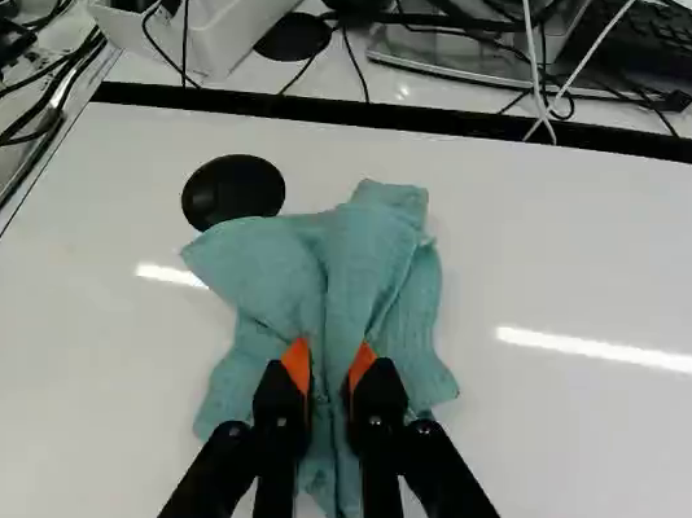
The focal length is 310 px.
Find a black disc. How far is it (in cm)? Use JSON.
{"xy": [233, 191], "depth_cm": 26.5}
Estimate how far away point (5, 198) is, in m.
0.332
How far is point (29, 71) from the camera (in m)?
0.403
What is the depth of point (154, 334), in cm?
21.8
